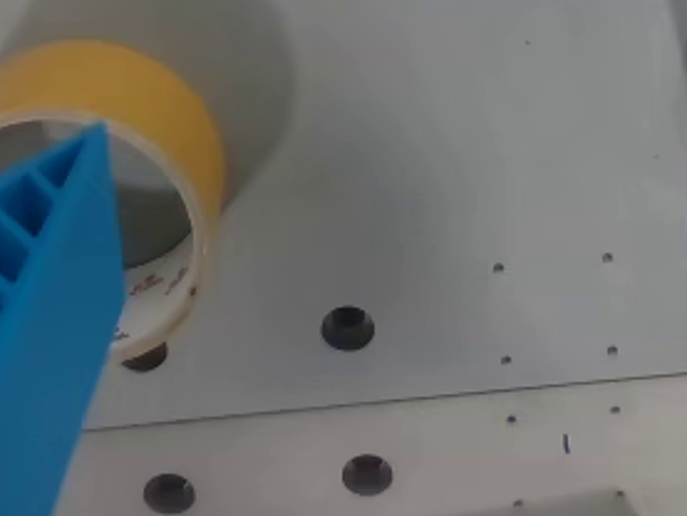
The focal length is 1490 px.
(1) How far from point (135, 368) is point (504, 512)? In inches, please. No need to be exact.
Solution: 6 in.
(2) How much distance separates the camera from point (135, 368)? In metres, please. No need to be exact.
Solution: 0.52 m.
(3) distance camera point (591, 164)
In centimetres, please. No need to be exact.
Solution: 47 cm.
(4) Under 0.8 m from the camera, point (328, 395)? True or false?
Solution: True.
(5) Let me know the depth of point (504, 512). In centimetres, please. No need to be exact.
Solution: 54 cm.
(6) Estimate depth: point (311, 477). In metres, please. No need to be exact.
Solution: 0.54 m.
